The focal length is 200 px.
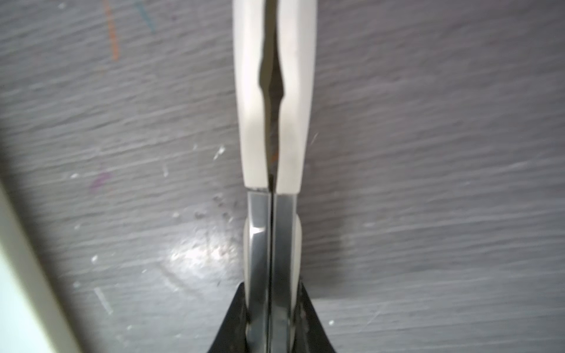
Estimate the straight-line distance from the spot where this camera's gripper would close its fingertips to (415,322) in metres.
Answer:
0.07

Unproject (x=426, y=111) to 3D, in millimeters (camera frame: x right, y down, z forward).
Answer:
(57, -23, 72)

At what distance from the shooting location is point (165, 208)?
9.0 centimetres

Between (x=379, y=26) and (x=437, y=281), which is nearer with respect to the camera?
(x=379, y=26)

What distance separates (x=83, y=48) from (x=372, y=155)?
0.12 meters

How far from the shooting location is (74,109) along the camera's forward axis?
0.266 feet

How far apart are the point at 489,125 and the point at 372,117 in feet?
0.14

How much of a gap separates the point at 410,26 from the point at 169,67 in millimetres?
86

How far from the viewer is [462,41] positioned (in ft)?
0.22

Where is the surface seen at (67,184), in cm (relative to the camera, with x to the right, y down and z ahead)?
(-9.3, 0.2, 9.1)

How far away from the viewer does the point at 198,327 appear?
0.11m

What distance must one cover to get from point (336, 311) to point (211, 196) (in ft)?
0.27

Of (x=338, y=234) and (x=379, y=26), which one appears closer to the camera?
(x=379, y=26)

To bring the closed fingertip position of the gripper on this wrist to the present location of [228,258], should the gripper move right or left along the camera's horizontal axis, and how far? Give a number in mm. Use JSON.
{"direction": "left", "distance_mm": 19}

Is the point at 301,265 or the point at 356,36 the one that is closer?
the point at 356,36

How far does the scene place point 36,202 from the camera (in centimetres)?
9.4

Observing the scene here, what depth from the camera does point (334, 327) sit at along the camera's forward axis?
101 mm

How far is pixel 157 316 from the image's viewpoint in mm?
108

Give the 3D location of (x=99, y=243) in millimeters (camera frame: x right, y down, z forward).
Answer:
(-84, 30, 98)

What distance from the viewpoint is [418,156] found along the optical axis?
77mm

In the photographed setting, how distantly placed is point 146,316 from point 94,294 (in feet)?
0.10

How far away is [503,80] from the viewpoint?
6.8 centimetres

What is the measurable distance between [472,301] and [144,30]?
175 millimetres

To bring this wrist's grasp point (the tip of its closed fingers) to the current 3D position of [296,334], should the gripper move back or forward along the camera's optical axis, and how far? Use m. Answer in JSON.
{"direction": "back", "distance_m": 0.020}

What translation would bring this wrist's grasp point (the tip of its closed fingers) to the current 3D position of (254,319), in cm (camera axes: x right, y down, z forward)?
(-0.5, -0.1, -2.1)
